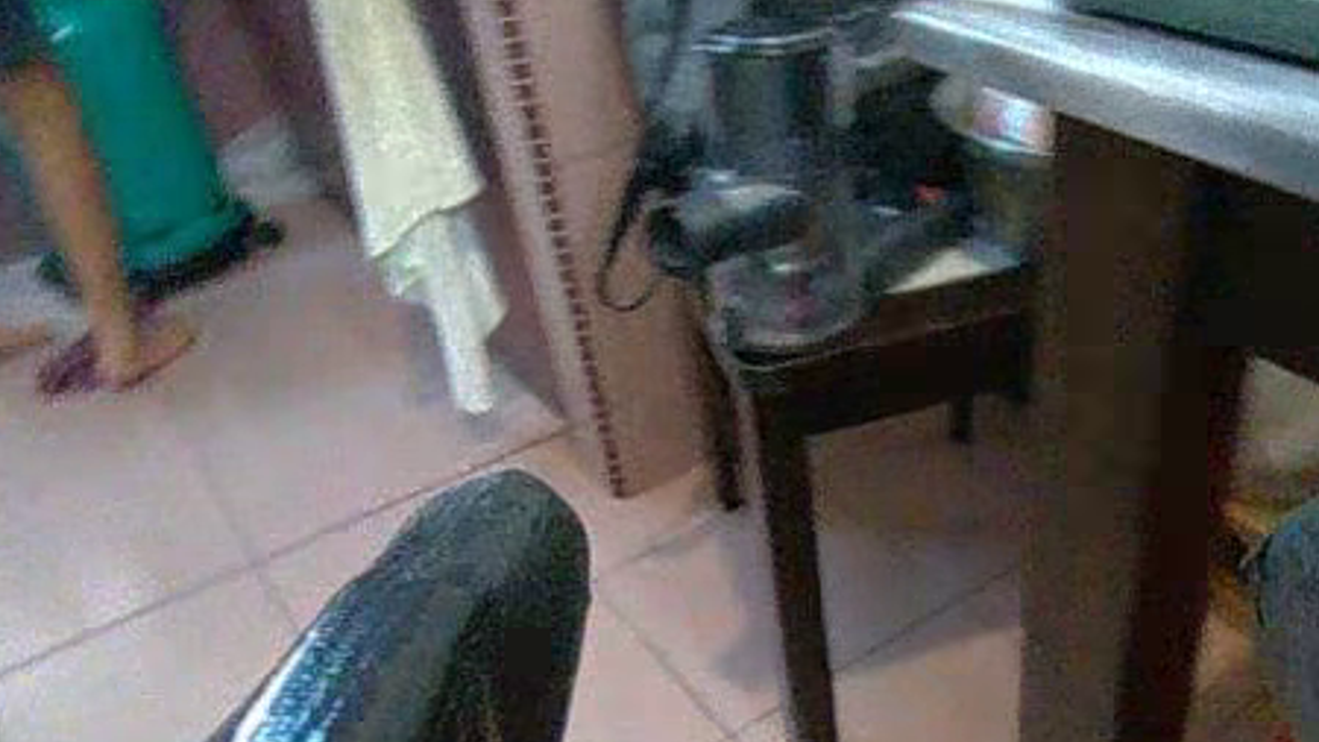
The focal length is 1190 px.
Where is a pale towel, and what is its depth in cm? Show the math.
Location: (411, 171)
Opposite edges: (335, 109), (441, 85)
Size in pixels = √((441 − 335)² + (109 − 85)²) = 109 px
True size ≈ 10.9 cm
Distance from the camera = focal length × true size ÷ size in pixels = 1190 × 10.9 ÷ 109 = 119.0 cm
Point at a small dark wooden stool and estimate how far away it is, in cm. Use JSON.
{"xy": [945, 341], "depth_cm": 82.6}
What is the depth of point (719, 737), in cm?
105.2
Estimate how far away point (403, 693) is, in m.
0.066
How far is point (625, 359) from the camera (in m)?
1.229
